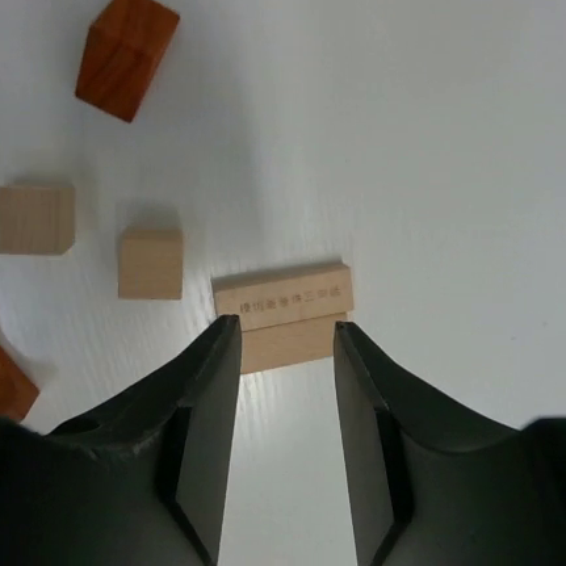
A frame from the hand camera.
Does moving the tan cube @ (33, 217) a short way to the right in the image take it farther from the tan block @ (304, 293)?
no
If the tan block @ (304, 293) should be pushed away from the tan cube @ (33, 217), do the fingers go on its right or left side in the camera image?
left
